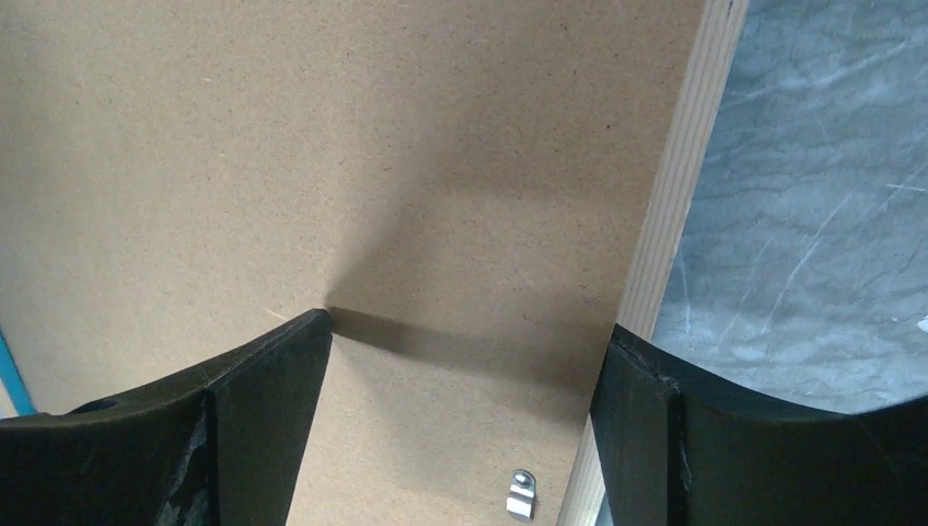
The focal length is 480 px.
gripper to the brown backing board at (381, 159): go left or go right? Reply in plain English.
Aligning the TCP with the brown backing board at (381, 159) requires a shift to the left.

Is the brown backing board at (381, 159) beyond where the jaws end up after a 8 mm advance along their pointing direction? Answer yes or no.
yes

